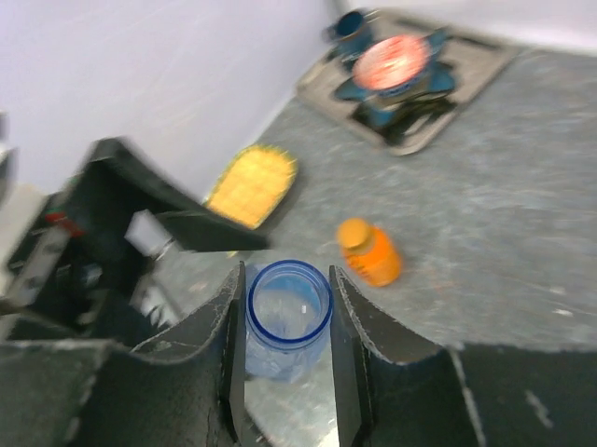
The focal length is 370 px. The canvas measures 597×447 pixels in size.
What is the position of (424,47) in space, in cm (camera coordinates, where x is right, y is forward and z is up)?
(20.6, 58.1, 28.4)

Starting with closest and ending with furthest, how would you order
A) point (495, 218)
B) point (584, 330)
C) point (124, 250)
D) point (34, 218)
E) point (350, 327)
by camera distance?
point (350, 327) < point (34, 218) < point (124, 250) < point (584, 330) < point (495, 218)

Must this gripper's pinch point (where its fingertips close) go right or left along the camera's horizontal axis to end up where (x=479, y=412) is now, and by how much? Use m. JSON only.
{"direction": "right", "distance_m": 0.017}

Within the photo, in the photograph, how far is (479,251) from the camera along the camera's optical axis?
46.6 centimetres

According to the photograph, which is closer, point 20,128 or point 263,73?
point 20,128

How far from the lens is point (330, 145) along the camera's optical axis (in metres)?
0.67

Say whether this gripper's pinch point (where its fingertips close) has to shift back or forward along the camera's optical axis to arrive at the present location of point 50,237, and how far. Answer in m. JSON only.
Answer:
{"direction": "forward", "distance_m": 0.043}

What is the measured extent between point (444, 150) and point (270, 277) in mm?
496

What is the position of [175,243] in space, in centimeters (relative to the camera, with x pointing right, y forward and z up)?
(-9.1, 27.4, -1.5)

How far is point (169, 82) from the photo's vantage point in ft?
2.22

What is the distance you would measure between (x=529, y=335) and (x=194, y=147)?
66.6 centimetres

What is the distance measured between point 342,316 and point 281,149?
65.5 cm

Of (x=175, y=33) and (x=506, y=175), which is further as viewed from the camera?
(x=175, y=33)

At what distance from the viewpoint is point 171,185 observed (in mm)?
242

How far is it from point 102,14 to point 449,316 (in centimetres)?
67.2

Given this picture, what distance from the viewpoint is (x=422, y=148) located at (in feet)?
1.88

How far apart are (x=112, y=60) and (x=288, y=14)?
1.232ft

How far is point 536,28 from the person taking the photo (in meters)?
0.56

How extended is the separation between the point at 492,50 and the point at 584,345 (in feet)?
1.53

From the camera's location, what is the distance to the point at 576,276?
0.41 meters

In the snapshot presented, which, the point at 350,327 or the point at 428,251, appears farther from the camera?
the point at 428,251

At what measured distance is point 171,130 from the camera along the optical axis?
28.38 inches

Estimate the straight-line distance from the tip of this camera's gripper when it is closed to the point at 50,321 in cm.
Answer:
12.9

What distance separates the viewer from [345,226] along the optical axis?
43.6 cm

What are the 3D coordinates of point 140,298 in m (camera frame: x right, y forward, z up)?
(-0.108, 0.250, -0.051)

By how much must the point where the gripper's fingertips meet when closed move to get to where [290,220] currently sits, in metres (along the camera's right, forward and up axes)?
(-0.009, 0.485, 0.028)

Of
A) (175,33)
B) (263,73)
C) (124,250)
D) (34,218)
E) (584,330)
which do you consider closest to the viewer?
(34,218)
